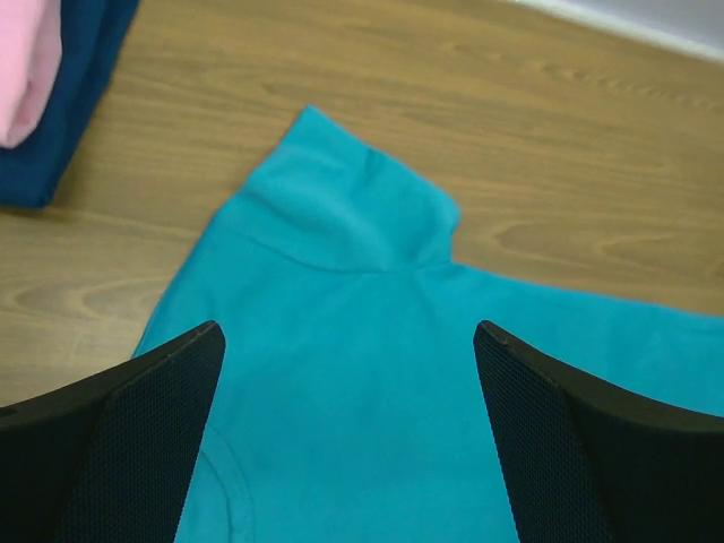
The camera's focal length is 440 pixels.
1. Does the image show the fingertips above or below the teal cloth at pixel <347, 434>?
In the image, the fingertips are above the teal cloth at pixel <347, 434>.
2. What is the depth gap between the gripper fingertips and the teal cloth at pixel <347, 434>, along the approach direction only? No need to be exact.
Looks like 0.03 metres.
